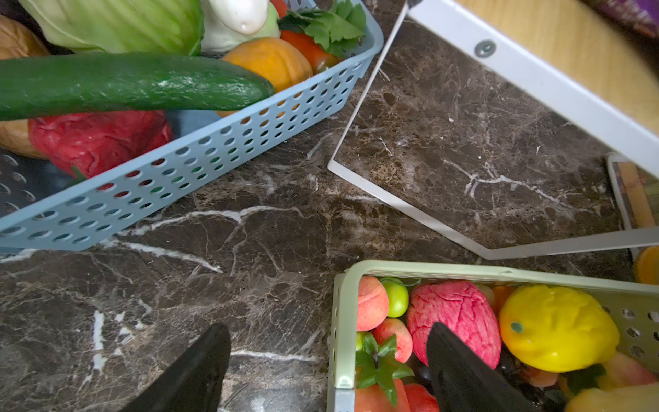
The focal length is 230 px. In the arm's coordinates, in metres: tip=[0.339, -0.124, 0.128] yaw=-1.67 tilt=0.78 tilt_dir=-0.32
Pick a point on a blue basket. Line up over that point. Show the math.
Blue basket: at (58, 218)
Going straight down, the gripper lands at: (295, 307)
Error right in the picture ≈ -0.142 m
Error up in the picture ≈ 0.053 m
Picture right, in the arm's axes = (cos(yaw), sin(yaw)) = (cos(-1.67), sin(-1.67)) = (-0.099, -0.995)
Picture up, in the arm's axes = (-sin(yaw), cos(yaw)) = (0.995, -0.099)
Move = error right * picture right + error up * picture up = -0.142 * (-0.099, -0.995) + 0.053 * (0.995, -0.099) = (0.067, 0.136) m
Target = tip + move = (0.339, -0.124) + (0.067, 0.136) = (0.406, 0.012) m
Distance to move = sqrt(0.067^2 + 0.136^2) = 0.152 m
Lined up before moving (within 0.02 m)? 0.152 >= 0.02, so no
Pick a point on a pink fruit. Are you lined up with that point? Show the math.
Pink fruit: at (454, 304)
Going straight down, the gripper lands at: (295, 307)
Error right in the picture ≈ 0.111 m
Error up in the picture ≈ 0.005 m
Picture right, in the arm's axes = (cos(yaw), sin(yaw)) = (cos(-1.67), sin(-1.67)) = (-0.099, -0.995)
Picture up, in the arm's axes = (-sin(yaw), cos(yaw)) = (0.995, -0.099)
Move = error right * picture right + error up * picture up = 0.111 * (-0.099, -0.995) + 0.005 * (0.995, -0.099) = (-0.006, -0.111) m
Target = tip + move = (0.339, -0.124) + (-0.006, -0.111) = (0.333, -0.235) m
Distance to move = sqrt((-0.006)^2 + (-0.111)^2) = 0.111 m
Lined up (within 0.02 m)? 0.111 >= 0.02, so no
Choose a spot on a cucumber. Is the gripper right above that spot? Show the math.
Cucumber: at (88, 82)
Going straight down, the gripper lands at: (295, 307)
Error right in the picture ≈ -0.125 m
Error up in the picture ≈ 0.118 m
Picture right, in the arm's axes = (cos(yaw), sin(yaw)) = (cos(-1.67), sin(-1.67)) = (-0.099, -0.995)
Picture up, in the arm's axes = (-sin(yaw), cos(yaw)) = (0.995, -0.099)
Move = error right * picture right + error up * picture up = -0.125 * (-0.099, -0.995) + 0.118 * (0.995, -0.099) = (0.130, 0.113) m
Target = tip + move = (0.339, -0.124) + (0.130, 0.113) = (0.469, -0.011) m
Distance to move = sqrt(0.130^2 + 0.113^2) = 0.172 m
Lined up (within 0.02 m)? 0.172 >= 0.02, so no
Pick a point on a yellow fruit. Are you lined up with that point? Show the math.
Yellow fruit: at (559, 332)
Going straight down, the gripper lands at: (295, 307)
Error right in the picture ≈ 0.162 m
Error up in the picture ≈ -0.009 m
Picture right, in the arm's axes = (cos(yaw), sin(yaw)) = (cos(-1.67), sin(-1.67)) = (-0.099, -0.995)
Picture up, in the arm's axes = (-sin(yaw), cos(yaw)) = (0.995, -0.099)
Move = error right * picture right + error up * picture up = 0.162 * (-0.099, -0.995) + (-0.009) * (0.995, -0.099) = (-0.025, -0.160) m
Target = tip + move = (0.339, -0.124) + (-0.025, -0.160) = (0.314, -0.284) m
Distance to move = sqrt((-0.025)^2 + (-0.160)^2) = 0.162 m
Lined up (within 0.02 m)? 0.162 >= 0.02, so no
